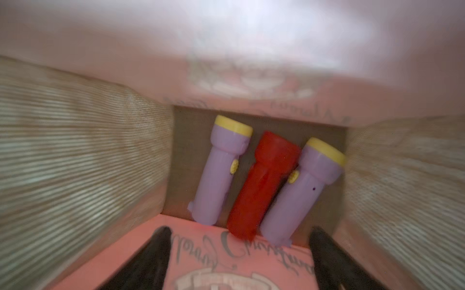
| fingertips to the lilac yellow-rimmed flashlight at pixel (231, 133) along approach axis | 10 cm |
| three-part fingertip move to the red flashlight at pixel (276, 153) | right by 4 cm / up by 0 cm / forward by 9 cm |
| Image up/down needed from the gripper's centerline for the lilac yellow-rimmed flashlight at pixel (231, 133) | up |
